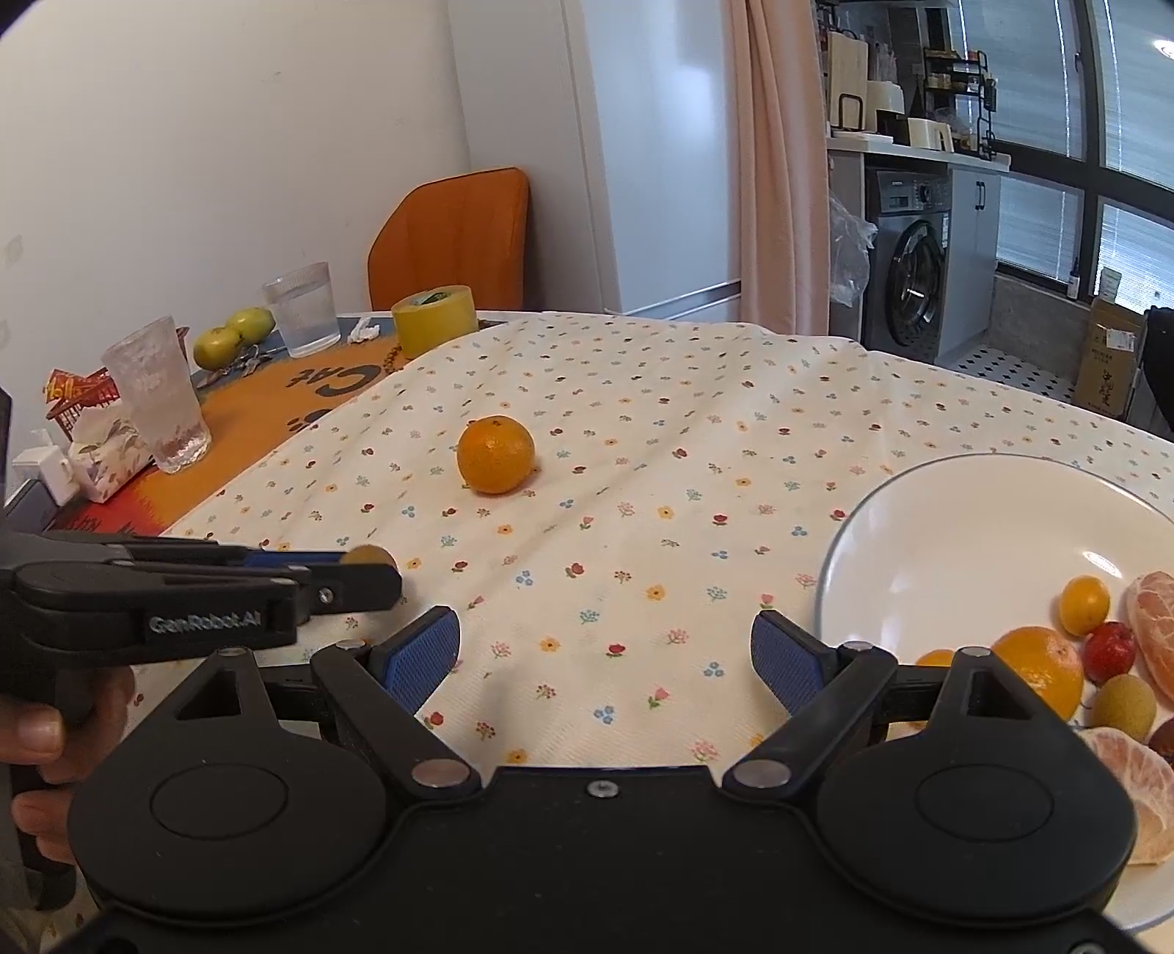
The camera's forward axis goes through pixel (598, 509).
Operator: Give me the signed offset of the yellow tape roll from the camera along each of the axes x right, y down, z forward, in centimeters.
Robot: (-14.8, -15.2, 46.3)
